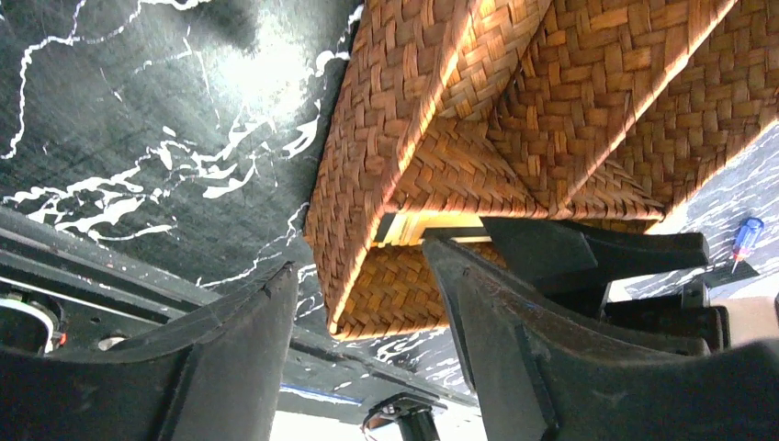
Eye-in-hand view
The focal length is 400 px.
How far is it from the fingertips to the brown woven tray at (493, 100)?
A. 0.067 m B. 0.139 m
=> B.
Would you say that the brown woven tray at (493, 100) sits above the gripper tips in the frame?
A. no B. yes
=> B.
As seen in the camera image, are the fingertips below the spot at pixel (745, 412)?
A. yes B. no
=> B.
